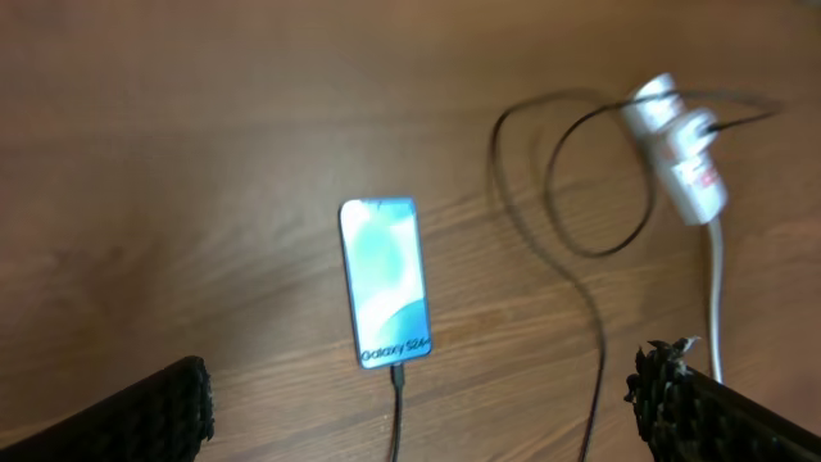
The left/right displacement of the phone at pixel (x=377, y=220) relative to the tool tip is 3 cm to the left.
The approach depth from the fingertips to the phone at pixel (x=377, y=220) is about 30 cm.
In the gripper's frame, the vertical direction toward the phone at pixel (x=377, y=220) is down.
